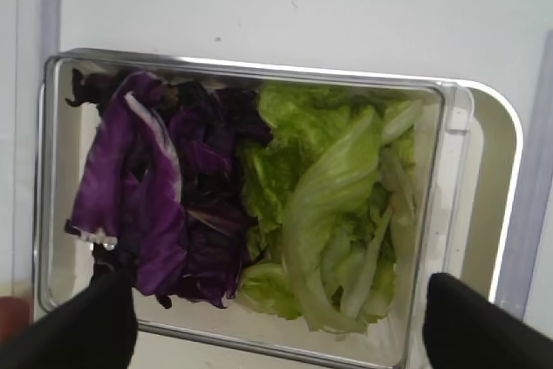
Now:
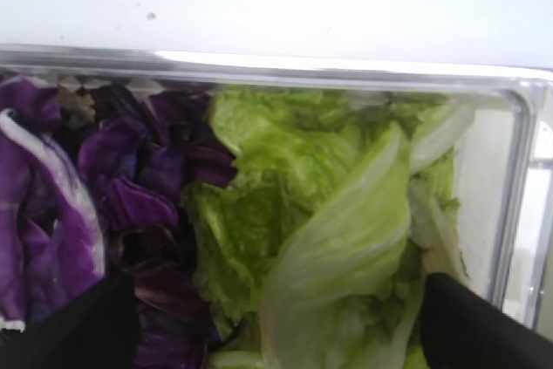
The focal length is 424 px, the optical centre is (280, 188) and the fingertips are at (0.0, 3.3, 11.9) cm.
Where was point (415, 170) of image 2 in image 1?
[386, 141]
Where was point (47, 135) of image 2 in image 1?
[154, 109]
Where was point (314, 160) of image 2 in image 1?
[322, 131]
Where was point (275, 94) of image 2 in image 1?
[298, 88]
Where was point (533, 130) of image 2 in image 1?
[449, 112]
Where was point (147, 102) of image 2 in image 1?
[214, 93]
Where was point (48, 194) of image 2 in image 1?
[144, 151]
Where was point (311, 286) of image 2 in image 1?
[316, 200]
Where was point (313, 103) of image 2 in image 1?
[323, 94]
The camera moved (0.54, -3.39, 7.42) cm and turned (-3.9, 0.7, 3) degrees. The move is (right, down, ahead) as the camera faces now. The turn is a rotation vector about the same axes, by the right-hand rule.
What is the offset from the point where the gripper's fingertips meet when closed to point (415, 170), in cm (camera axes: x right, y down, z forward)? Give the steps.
Same point in image 1: (386, 141)
Lens distortion: small
With the camera's turn undone = (386, 141) rotated by (3.9, -0.7, -3) degrees = (378, 106)
Parallax in y = 106 - 170 = -64 px
Pixels from centre = 106 - 188 = -82 px
Depth = (focal length × move down - pixels from centre × move ahead) / parallax = (424 × (-3.39) - (-82) × 7.42) / (-64) = (-1437.36 - (-608.44)) / (-64) = -828.92 / (-64) = 13.0 cm
Right of the camera = (x - centre x) × depth / focal length = (415 - 280) × 13.0 / 424 = 4.1 cm
Down from the camera = (y - centre y) × depth / focal length = (170 - 188) × 13.0 / 424 = -0.6 cm
Offset = (right, down, depth) - fingertips = (4.1, -0.6, 13.0) - (0.0, 3.3, 11.9) = (4.1, -3.9, 1.1) cm
Between the fingers? no
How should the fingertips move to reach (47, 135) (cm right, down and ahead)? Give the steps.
Same point in image 1: (154, 109)
Lens distortion: small
With the camera's turn undone = (154, 109) rotated by (3.9, -0.7, -3) degrees = (142, 85)
Parallax in x = 142 - 47 = 95 px
Pixels from centre = 142 - 280 = -138 px
Depth = (focal length × move right - pixels from centre × move ahead) / parallax = (424 × 0.54 - (-138) × 7.42) / 95 = (228.96 - (-1023.96)) / 95 = 1252.92 / 95 = 13.2 cm
Right of the camera = (x - centre x) × depth / focal length = (47 - 280) × 13.2 / 424 = -7.3 cm
Down from the camera = (y - centre y) × depth / focal length = (135 - 188) × 13.2 / 424 = -1.6 cm
Offset = (right, down, depth) - fingertips = (-7.3, -1.6, 13.2) - (0.0, 3.3, 11.9) = (-7.3, -4.9, 1.3) cm
Between the fingers? no
